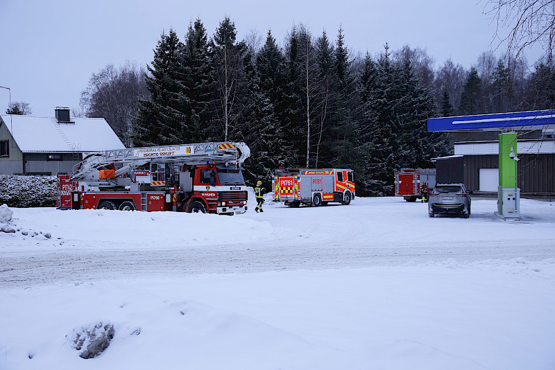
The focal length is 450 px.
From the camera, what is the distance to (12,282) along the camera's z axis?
7844 millimetres

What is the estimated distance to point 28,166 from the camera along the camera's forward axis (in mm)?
39219

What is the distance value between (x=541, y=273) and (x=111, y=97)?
6518cm

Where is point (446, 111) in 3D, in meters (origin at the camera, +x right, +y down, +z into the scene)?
(22.34, -9.68, 59.84)

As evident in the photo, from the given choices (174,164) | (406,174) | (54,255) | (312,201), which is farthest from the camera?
(406,174)

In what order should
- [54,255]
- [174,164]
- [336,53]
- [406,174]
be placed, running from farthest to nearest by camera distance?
[336,53] → [406,174] → [174,164] → [54,255]

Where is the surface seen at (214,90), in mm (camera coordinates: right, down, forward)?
(-5455, -8227, 39312)

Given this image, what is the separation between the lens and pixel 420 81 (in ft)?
178

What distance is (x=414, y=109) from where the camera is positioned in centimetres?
5306

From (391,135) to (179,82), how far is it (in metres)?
25.4

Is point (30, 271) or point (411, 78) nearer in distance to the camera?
point (30, 271)

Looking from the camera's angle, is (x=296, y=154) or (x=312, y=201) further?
(x=296, y=154)

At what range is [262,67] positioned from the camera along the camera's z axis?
43.4 m

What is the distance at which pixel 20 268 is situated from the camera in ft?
30.2

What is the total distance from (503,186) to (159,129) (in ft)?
88.5

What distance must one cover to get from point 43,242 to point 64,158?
30.7m

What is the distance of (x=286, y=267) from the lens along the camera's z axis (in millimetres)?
9359

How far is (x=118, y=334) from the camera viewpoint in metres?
4.74

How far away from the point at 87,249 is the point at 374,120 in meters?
42.1

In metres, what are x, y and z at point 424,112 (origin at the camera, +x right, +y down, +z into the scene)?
(17.45, -8.62, 53.81)

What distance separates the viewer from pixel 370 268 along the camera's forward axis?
853 centimetres

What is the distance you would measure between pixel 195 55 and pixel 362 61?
135 feet

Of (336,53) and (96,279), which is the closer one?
(96,279)
